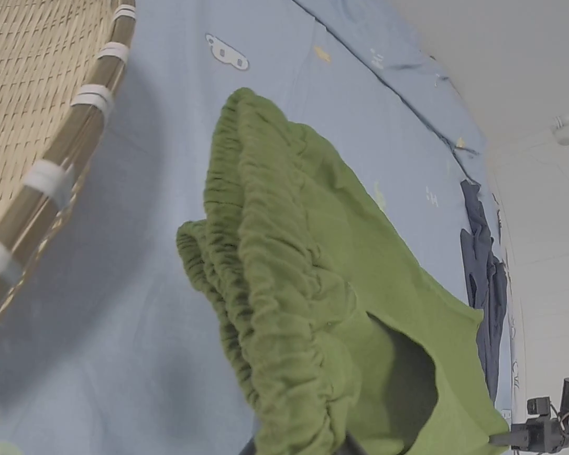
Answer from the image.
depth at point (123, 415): 0.106 metres
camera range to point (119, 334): 0.123 metres
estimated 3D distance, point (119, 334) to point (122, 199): 0.077 metres
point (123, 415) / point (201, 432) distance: 0.047 metres
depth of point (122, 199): 0.150 metres
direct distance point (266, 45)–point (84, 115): 0.290 metres
